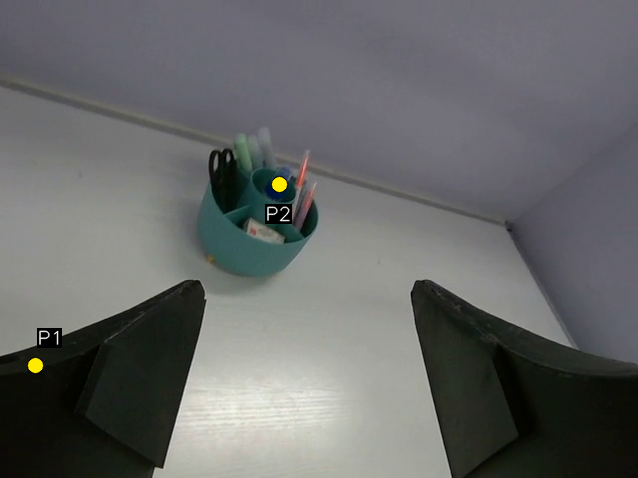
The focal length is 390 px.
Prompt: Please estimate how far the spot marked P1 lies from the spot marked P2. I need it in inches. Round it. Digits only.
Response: 17

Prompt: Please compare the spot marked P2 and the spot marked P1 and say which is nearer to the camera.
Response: spot marked P1

